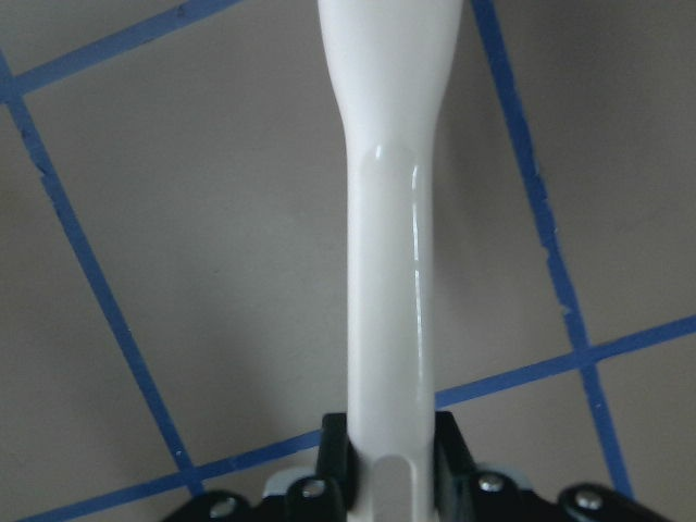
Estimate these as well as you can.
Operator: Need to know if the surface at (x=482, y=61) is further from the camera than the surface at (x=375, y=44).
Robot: yes
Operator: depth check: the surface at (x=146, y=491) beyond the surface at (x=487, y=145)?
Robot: yes
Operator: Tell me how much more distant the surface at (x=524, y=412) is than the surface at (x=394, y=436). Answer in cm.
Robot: 15.0 cm
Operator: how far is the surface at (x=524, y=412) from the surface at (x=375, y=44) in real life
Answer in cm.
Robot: 22.4 cm
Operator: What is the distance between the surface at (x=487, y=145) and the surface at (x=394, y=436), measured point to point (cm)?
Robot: 16.6 cm
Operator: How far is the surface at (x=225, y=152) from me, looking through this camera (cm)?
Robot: 25.7 cm
